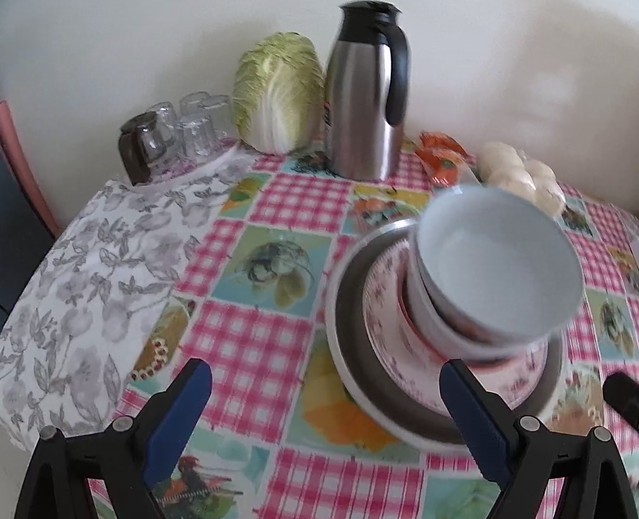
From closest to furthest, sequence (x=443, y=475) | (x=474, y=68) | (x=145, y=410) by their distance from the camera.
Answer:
(x=145, y=410), (x=443, y=475), (x=474, y=68)

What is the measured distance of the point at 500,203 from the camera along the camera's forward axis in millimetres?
177

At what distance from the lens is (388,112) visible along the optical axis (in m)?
0.319

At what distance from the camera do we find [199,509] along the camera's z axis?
0.158 metres

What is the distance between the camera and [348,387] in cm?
18.6

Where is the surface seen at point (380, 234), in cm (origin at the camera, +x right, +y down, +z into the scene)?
(5.8, -2.4, 27.7)

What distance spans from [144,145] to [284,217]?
31.9cm

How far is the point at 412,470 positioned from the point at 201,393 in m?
0.192

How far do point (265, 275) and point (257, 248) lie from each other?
4.2cm

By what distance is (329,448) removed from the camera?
205mm

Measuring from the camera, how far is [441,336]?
0.484 ft

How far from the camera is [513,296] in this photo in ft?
0.502

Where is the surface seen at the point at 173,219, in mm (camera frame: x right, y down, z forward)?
(-215, -61, 397)

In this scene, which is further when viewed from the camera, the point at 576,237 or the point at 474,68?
the point at 474,68

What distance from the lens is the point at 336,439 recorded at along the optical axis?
21.0 centimetres

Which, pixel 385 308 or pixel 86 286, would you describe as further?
pixel 86 286

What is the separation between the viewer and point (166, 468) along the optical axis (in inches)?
2.45

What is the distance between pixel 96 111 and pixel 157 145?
17.32 inches

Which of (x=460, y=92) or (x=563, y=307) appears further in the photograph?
(x=460, y=92)

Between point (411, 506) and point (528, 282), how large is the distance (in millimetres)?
191

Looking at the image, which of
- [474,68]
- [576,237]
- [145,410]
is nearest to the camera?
[145,410]

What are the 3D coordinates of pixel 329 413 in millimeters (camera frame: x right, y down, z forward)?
(8, 129, 226)

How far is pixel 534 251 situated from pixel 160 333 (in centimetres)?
34.7
